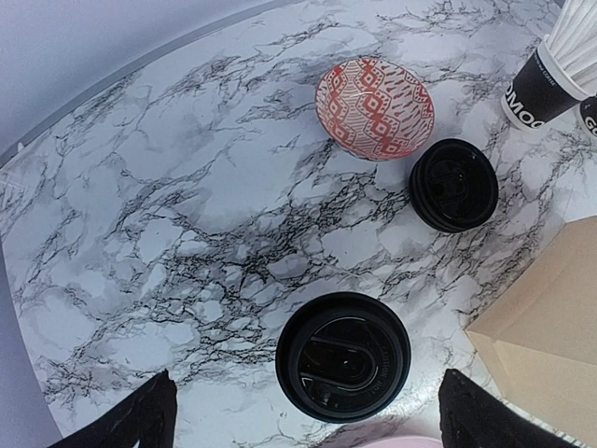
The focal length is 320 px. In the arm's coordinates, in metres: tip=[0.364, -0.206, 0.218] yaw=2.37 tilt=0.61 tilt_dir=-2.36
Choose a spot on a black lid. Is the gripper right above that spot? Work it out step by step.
Black lid: pixel (342, 354)
Where the gripper would land: (306, 347)
Offset right in the image ≈ 0.022 m
Offset up in the image ≈ -0.005 m
Image right, in the arm's axes = (cos(yaw), sin(yaw)) = (cos(2.37), sin(2.37)) = (-0.717, 0.697)
Image up, in the arm's axes = (-sin(yaw), cos(yaw)) = (-0.697, -0.717)
Move = offset right × image right + offset up × image up = 0.022 × (-0.717, 0.697) + (-0.005) × (-0.697, -0.717) = (-0.012, 0.019) m
Goal = tip + move = (0.364, -0.206) + (-0.012, 0.019) = (0.352, -0.187) m
Length of the move = √((-0.012)² + 0.019²) = 0.022 m
Lined up (within 0.02 m)? 0.022 ≥ 0.02, so no
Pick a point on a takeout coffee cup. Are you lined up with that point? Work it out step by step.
Takeout coffee cup: pixel (542, 92)
Where the gripper would land: (306, 347)
Offset right in the image ≈ 0.258 m
Offset up in the image ≈ 0.223 m
Image right, in the arm's axes = (cos(yaw), sin(yaw)) = (cos(2.37), sin(2.37)) = (-0.717, 0.697)
Image up, in the arm's axes = (-sin(yaw), cos(yaw)) = (-0.697, -0.717)
Move = offset right × image right + offset up × image up = 0.258 × (-0.717, 0.697) + 0.223 × (-0.697, -0.717) = (-0.340, 0.020) m
Goal = tip + move = (0.364, -0.206) + (-0.340, 0.020) = (0.024, -0.186) m
Length of the move = √((-0.340)² + 0.020²) = 0.341 m
Lined up (within 0.02 m)? 0.341 ≥ 0.02, so no
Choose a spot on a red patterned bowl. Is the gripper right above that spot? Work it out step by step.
Red patterned bowl: pixel (374, 106)
Where the gripper would land: (306, 347)
Offset right in the image ≈ 0.080 m
Offset up in the image ≈ 0.228 m
Image right, in the arm's axes = (cos(yaw), sin(yaw)) = (cos(2.37), sin(2.37)) = (-0.717, 0.697)
Image up, in the arm's axes = (-sin(yaw), cos(yaw)) = (-0.697, -0.717)
Move = offset right × image right + offset up × image up = 0.080 × (-0.717, 0.697) + 0.228 × (-0.697, -0.717) = (-0.216, -0.108) m
Goal = tip + move = (0.364, -0.206) + (-0.216, -0.108) = (0.148, -0.314) m
Length of the move = √((-0.216)² + (-0.108)²) = 0.241 m
Lined up (within 0.02 m)? 0.241 ≥ 0.02, so no
